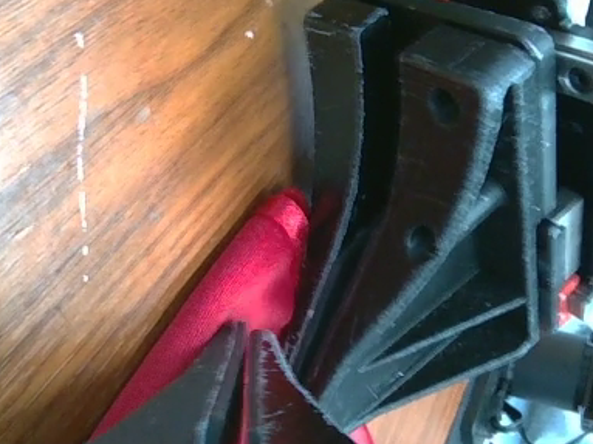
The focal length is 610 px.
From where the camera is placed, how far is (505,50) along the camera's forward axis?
114 mm

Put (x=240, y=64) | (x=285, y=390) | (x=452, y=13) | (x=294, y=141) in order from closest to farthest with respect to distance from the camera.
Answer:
(x=285, y=390) < (x=452, y=13) < (x=240, y=64) < (x=294, y=141)

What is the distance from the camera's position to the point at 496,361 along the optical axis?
0.571ft

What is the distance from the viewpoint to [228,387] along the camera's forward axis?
10.2cm

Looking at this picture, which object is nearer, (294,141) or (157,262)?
(157,262)

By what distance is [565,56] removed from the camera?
11.6 cm

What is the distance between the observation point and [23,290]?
10.0 centimetres

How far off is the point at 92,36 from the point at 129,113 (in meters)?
0.016

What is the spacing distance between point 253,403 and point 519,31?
83 millimetres

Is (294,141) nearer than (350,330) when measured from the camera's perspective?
No

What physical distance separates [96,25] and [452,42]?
67 mm

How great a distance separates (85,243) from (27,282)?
0.045ft

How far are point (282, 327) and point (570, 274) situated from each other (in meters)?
0.076

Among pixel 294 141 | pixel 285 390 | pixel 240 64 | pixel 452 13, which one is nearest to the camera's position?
pixel 285 390

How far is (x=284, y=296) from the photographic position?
6.23 inches

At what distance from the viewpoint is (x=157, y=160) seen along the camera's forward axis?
0.125 meters

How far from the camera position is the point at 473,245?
157 mm

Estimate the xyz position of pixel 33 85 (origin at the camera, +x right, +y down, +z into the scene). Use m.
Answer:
(-0.043, -0.022, 0.097)

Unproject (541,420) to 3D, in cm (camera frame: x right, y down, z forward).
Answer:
(22.7, 18.4, 55.9)

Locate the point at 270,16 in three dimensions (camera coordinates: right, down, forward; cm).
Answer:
(-0.7, -5.2, 15.4)

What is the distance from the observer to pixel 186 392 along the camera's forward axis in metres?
0.097

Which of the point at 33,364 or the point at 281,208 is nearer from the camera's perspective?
the point at 33,364

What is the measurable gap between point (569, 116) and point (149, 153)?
0.092 metres
